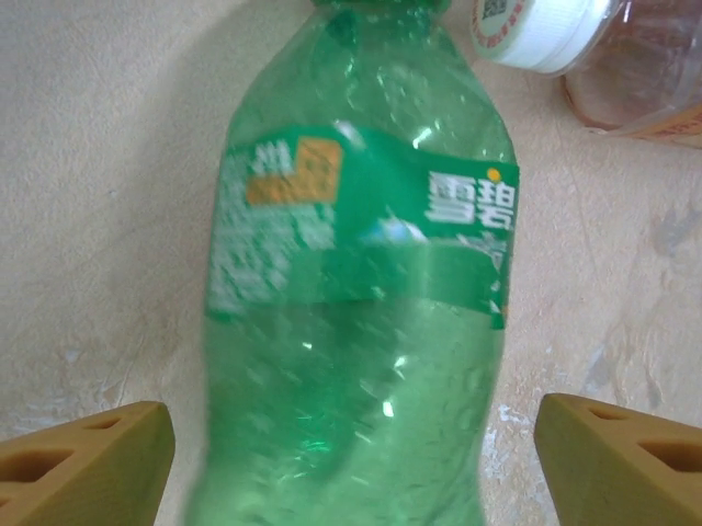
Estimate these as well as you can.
Input: Depth estimate for the point at <180, 305>, please. Roughly is fine.
Output: 0.11 metres or so.
Input: From the camera, how far is the point at <25, 306>? Roughly is fine.
Output: That's 0.11 metres.
Input: which is deeper the point at <361, 159> or the point at <466, 18>
Output: The point at <466, 18> is deeper.
Input: Could you estimate how far the point at <661, 172> is from the camera? Roughly is fine.
Output: Roughly 0.14 metres from the viewpoint.
Input: How far away from the viewer does the point at <653, 60> sit? Roughly is fine.
Output: Approximately 0.10 metres.
Input: Estimate the true distance between the point at <653, 60> and the point at <25, 306>. Roughly is fine.
Output: approx 0.16 metres
Input: Tell me the distance from the viewpoint to the point at <82, 241>. Roughly is fine.
Output: 0.11 metres from the camera.
